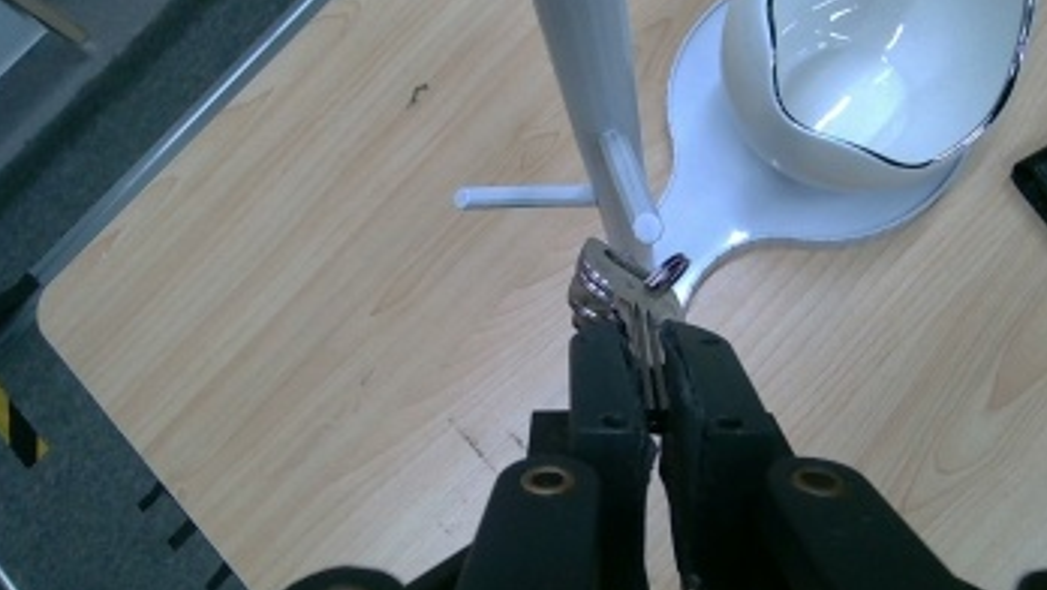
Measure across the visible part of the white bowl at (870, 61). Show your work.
Real span ≈ 13.3 cm
Opposite edges: (723, 84), (1012, 84)
Apparent span = 1012 − 723 = 289 px
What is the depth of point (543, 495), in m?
0.07
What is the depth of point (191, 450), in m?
0.39
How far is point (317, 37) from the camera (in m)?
0.43
